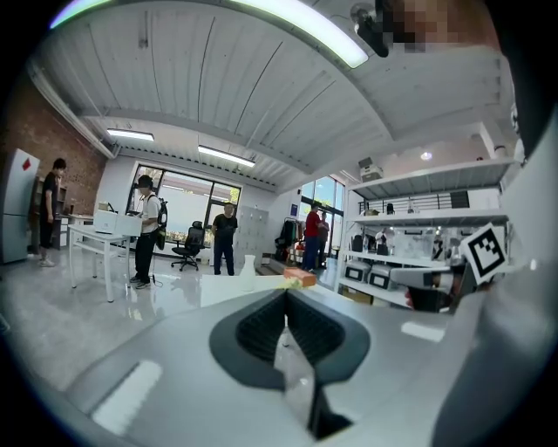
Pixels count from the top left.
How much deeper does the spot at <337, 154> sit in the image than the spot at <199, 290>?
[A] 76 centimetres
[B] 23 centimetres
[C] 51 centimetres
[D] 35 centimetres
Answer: [C]
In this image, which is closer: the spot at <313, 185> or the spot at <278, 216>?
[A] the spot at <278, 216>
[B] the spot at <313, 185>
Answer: [A]
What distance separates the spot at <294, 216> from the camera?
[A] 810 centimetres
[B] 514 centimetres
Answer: [B]
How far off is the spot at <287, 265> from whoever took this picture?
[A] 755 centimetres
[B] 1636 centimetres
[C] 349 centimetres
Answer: [C]
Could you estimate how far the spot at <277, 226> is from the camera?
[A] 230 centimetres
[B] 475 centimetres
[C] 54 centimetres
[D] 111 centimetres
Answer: [B]
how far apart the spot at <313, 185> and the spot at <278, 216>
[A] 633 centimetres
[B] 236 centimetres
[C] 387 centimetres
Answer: [B]
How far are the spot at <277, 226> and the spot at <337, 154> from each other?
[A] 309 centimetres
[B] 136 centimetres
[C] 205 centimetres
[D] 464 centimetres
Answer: [A]
